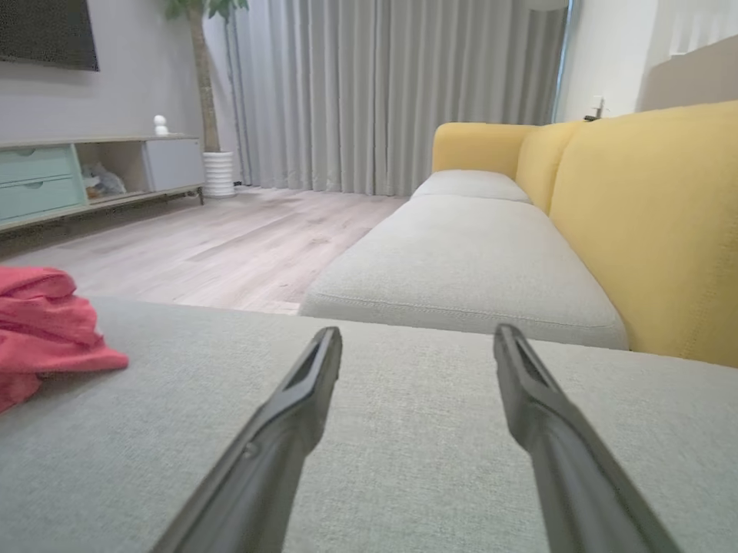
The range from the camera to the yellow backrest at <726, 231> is 0.44m.
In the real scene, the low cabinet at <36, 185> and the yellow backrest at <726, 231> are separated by 2.53m, point to point.
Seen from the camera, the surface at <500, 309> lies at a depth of 0.58m.
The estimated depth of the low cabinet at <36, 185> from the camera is 1.93m.
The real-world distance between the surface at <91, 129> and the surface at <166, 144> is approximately 0.41m.
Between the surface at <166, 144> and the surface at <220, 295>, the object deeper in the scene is the surface at <166, 144>.
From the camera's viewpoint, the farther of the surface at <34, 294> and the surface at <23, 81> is the surface at <23, 81>.
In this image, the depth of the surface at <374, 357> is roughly 0.37m.
